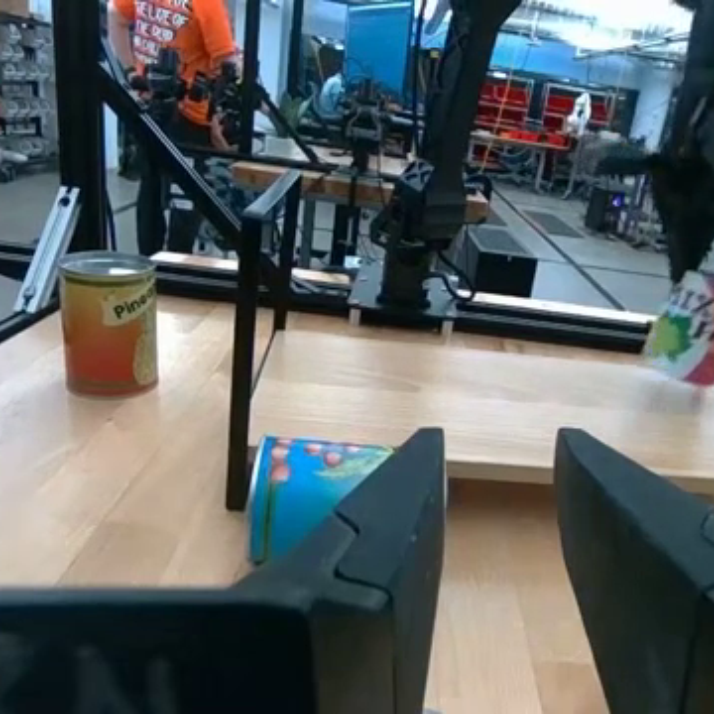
> Should the TCP slide left or right to align with the blue can? Reply in plain English.
To bring the tool in line with the blue can, nudge it left.
> How much further along its pointing direction must the tool tip go to reach the level of the blue can, in centimetres? Reply in plain English.
Along where the gripper points, the separation between its tips and the blue can is 19.4 cm.
